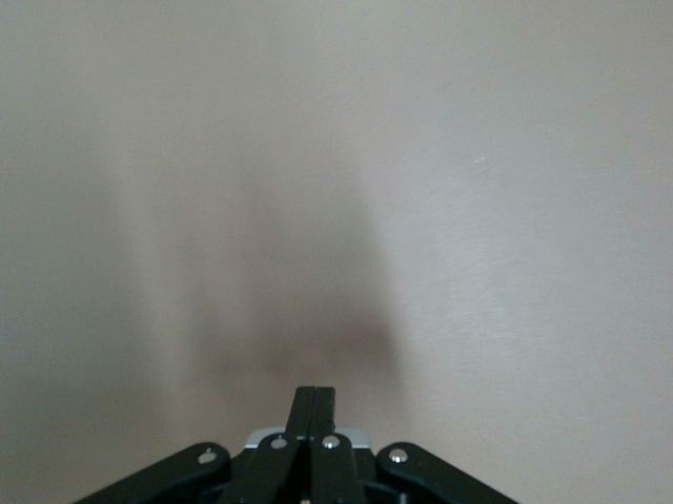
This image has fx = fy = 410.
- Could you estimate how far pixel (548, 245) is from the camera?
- 20.9 centimetres from the camera.
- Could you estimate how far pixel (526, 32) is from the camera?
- 21.1 centimetres from the camera.
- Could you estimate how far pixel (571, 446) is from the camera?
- 20.7 centimetres from the camera.
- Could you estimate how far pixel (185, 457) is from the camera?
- 10.9 centimetres from the camera.
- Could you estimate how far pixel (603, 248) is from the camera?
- 20.7 centimetres from the camera.
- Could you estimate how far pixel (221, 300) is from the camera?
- 22.7 centimetres from the camera.
